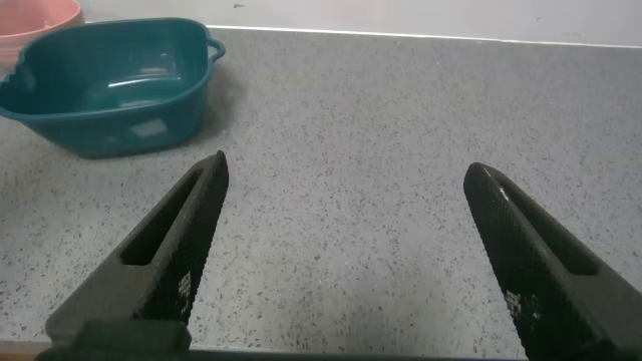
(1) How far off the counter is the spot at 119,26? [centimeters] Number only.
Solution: 8.2
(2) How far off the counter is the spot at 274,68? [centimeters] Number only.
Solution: 0.0
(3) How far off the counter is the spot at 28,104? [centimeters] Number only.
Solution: 5.4
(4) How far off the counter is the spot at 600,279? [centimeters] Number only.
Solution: 19.2
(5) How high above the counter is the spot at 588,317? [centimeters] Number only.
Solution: 19.4
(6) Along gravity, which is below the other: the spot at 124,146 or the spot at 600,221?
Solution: spot at 600,221
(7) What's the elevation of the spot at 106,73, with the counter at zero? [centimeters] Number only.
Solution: 2.9
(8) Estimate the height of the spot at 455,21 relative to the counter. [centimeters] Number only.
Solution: 3.4
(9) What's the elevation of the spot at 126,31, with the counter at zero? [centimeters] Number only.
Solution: 7.5
